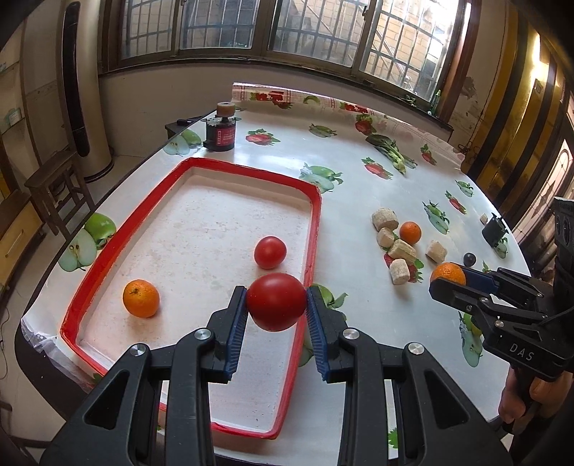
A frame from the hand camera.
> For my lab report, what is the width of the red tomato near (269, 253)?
33 millimetres.
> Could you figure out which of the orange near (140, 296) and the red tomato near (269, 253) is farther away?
The red tomato.
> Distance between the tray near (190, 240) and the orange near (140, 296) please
97 millimetres.
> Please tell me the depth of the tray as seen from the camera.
240 millimetres.
